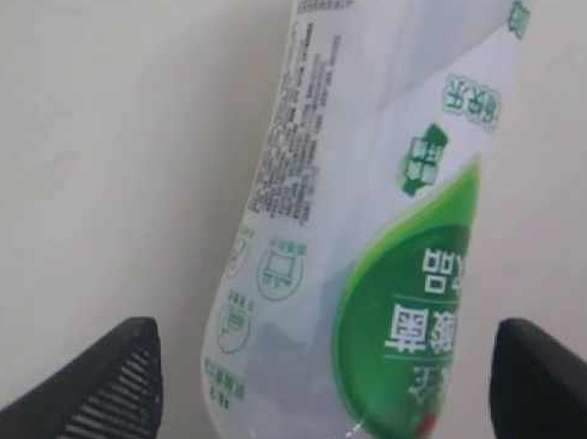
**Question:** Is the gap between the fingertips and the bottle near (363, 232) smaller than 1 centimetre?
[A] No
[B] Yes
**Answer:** [A] No

